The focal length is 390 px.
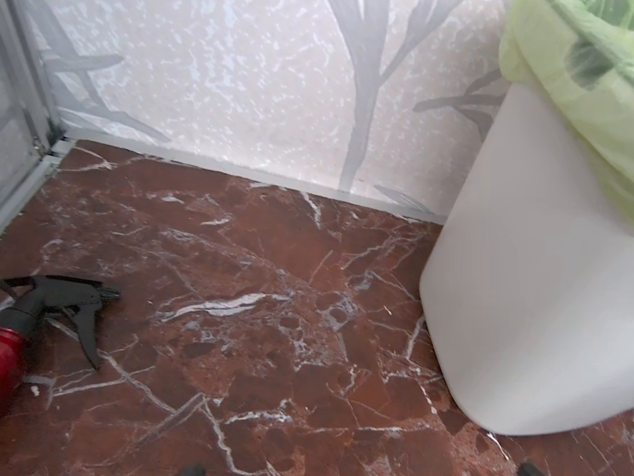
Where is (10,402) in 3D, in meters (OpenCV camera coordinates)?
(-0.233, 0.120, 0.320)

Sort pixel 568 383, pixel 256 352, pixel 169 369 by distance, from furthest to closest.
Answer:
pixel 256 352 > pixel 169 369 > pixel 568 383

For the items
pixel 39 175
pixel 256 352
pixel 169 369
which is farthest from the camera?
pixel 39 175

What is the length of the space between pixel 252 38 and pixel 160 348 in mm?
322

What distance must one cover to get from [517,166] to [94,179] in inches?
17.66

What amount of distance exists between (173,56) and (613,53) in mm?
443

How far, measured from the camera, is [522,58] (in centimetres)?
25.1

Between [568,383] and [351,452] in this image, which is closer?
[568,383]

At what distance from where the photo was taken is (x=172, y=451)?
12.30 inches

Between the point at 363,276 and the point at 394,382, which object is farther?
the point at 363,276

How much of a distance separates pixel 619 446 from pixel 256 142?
54.8 centimetres

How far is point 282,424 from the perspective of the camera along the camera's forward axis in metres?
0.338

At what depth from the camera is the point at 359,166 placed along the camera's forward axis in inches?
21.74

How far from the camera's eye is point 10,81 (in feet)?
1.602

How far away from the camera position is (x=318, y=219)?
0.509 meters

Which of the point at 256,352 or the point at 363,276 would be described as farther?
the point at 363,276

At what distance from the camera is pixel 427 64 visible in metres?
0.453

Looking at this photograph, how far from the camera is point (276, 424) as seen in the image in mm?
337

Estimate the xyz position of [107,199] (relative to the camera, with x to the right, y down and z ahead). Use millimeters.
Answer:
(-229, -38, 468)

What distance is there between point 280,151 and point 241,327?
251mm

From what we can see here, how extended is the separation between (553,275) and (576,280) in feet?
0.057

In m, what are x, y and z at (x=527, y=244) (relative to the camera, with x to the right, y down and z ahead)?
(0.148, 0.005, 0.258)

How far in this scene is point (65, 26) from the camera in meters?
0.472
